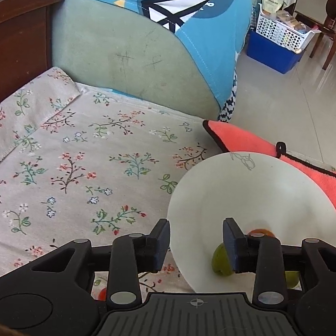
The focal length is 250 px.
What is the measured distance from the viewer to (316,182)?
279mm

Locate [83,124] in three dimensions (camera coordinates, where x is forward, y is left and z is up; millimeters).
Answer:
(337, 119, 60)

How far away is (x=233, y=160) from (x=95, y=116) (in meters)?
0.21

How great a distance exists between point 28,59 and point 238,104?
3.106 feet

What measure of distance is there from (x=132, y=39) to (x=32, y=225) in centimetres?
28.4

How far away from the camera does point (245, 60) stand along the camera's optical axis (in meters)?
1.52

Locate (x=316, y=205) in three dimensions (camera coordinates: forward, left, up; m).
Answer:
(0.263, -0.177, -0.046)

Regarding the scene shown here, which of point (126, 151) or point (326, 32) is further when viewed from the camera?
point (326, 32)

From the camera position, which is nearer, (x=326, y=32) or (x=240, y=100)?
(x=240, y=100)

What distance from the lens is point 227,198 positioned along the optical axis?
0.27 m

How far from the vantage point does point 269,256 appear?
81mm

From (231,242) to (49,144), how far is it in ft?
0.88

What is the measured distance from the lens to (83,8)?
1.049ft

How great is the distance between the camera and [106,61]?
375mm

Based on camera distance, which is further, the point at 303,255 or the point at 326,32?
the point at 326,32

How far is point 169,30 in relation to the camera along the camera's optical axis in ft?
1.03

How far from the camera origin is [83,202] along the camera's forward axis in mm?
246
